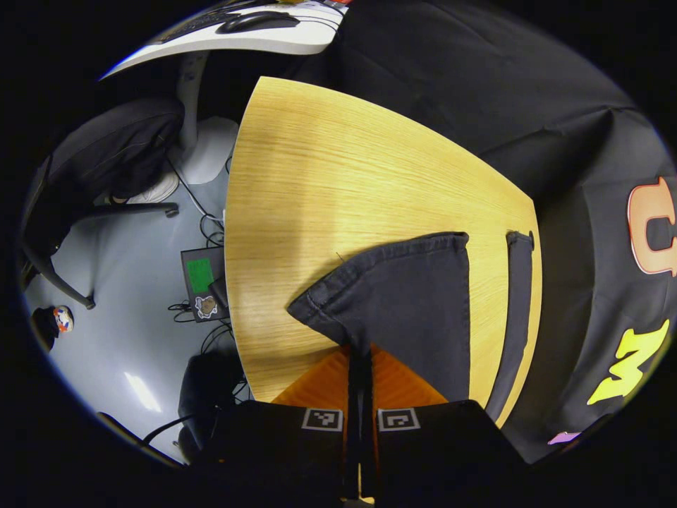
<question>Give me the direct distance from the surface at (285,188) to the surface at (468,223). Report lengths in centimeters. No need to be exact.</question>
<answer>21 cm</answer>
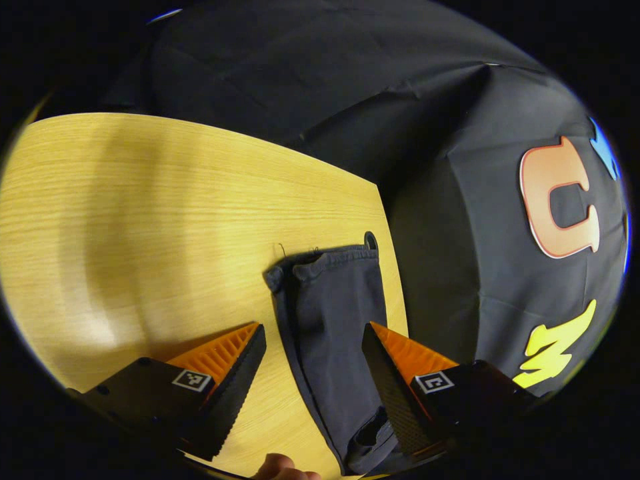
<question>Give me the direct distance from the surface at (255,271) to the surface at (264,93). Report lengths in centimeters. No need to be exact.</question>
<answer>49 cm</answer>
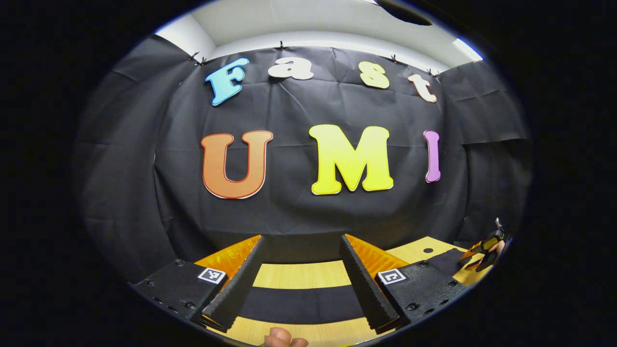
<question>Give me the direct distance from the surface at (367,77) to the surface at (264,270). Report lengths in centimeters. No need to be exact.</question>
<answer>114 cm</answer>
